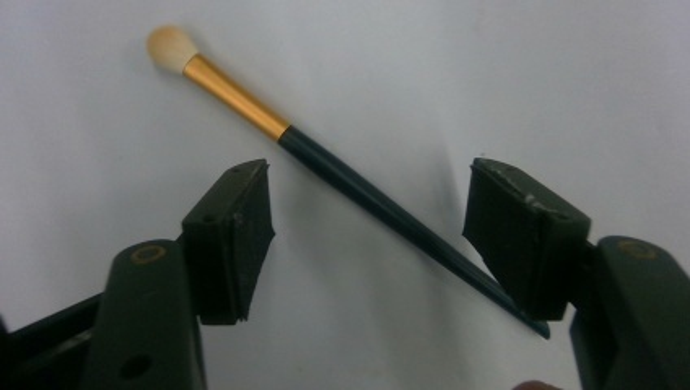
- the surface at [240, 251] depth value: 7.2 cm
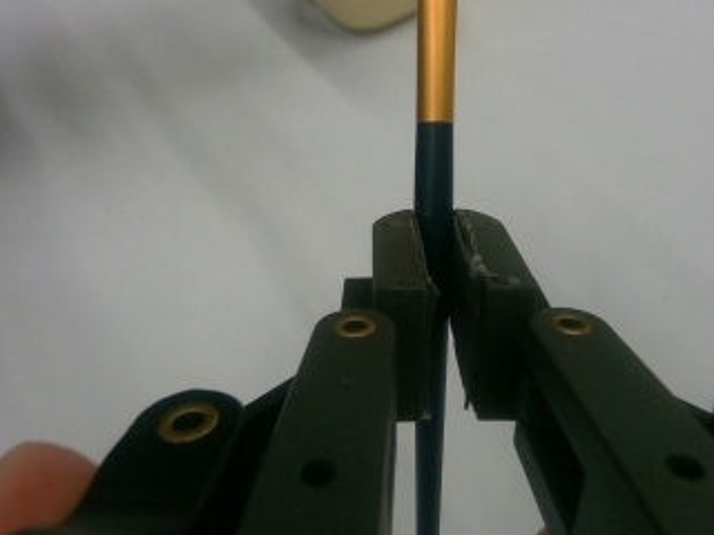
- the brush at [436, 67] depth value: 8.3 cm
